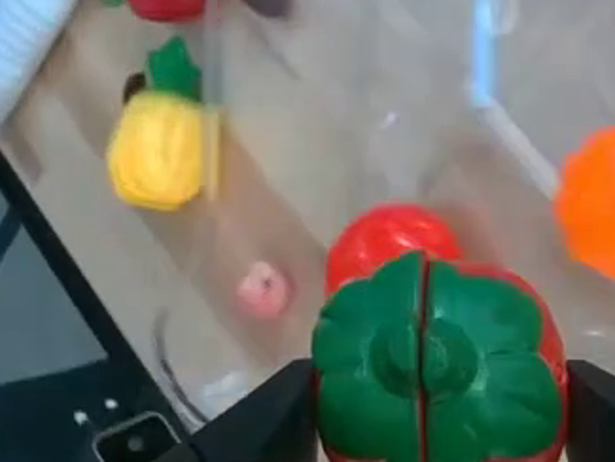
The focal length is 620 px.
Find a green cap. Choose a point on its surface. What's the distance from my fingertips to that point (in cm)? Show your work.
Where the fingertips would meet: pixel (456, 383), depth ~ 10.9 cm
Green cap: pixel (432, 383), depth ~ 9.1 cm
Ahead = object depth - fingertip depth = 9.1 - 10.9 = -1.8 cm
Right of the fingertips ~ -0.5 cm
Down from the fingertips ~ -0.3 cm
Distance = sqrt(ahead**2 + right**2 + down**2) = sqrt((-1.8)**2 + (-0.5)**2 + (-0.3)**2) = 1.9 cm
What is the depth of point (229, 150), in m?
0.306
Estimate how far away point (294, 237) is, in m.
0.296
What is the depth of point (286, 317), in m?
0.304
